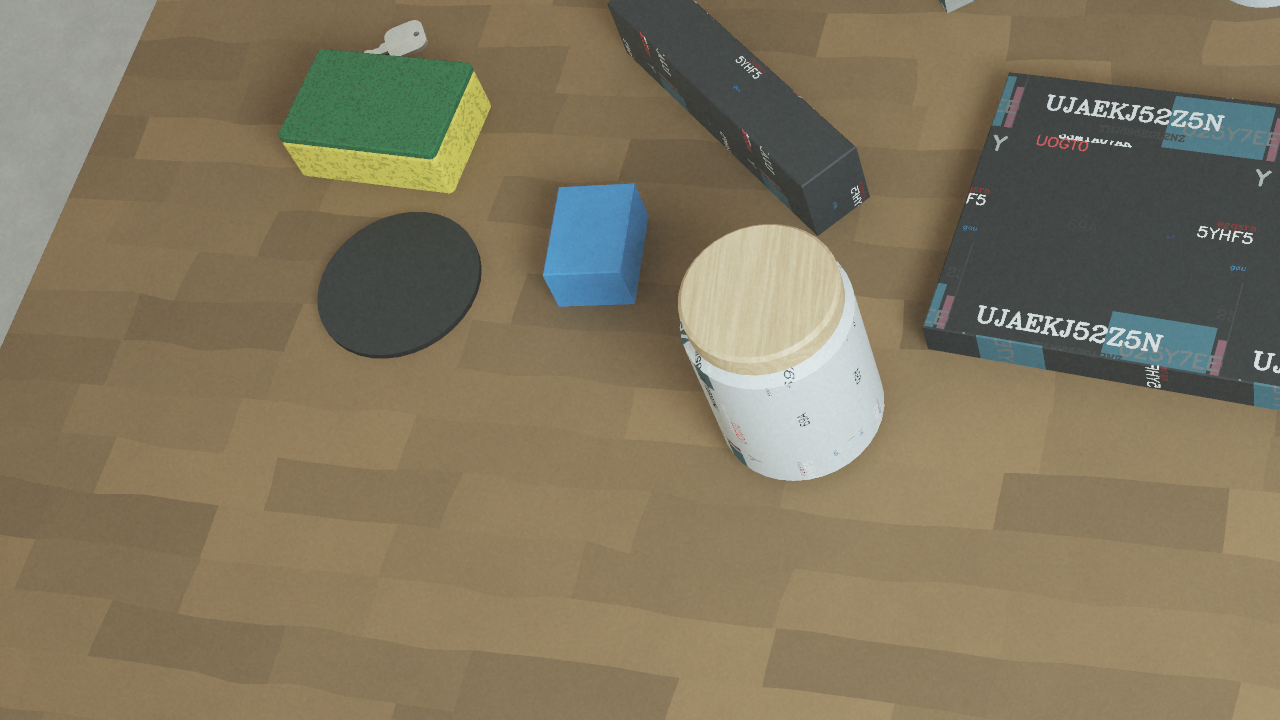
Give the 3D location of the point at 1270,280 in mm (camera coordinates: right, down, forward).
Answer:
(310, -39, 1013)

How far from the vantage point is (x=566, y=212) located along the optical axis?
3.729ft

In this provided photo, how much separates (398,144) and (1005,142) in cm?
34.5

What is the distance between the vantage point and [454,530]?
1085mm

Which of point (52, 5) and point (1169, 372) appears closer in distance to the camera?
point (1169, 372)

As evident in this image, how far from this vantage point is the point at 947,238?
110.2cm

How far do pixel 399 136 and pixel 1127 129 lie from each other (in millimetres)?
409

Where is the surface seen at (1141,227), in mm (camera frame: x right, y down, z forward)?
(255, -67, 1048)

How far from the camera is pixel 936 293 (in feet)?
3.474

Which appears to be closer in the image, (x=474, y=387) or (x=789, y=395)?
(x=789, y=395)

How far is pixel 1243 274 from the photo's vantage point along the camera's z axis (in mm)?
1019

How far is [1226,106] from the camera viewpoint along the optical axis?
1074mm

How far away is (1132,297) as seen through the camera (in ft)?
3.373

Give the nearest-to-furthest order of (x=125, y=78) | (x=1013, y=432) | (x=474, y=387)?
(x=1013, y=432), (x=474, y=387), (x=125, y=78)

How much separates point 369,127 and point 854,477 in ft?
1.197

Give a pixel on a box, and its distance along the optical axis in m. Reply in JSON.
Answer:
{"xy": [745, 107], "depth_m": 1.125}

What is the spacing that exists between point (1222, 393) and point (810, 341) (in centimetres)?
21.3

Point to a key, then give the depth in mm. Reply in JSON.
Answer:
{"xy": [403, 40], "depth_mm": 1281}

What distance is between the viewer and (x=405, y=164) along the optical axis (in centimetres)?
119.3
